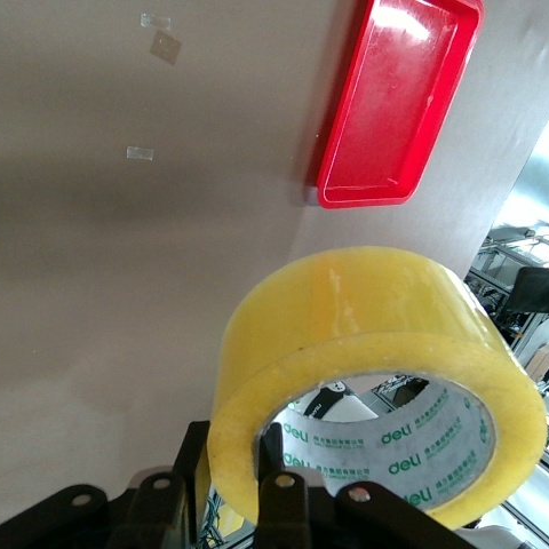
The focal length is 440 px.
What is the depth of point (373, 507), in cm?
10.4
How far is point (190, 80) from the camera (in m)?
0.490
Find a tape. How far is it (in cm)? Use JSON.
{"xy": [347, 313], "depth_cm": 12.1}
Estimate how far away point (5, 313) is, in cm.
49.7
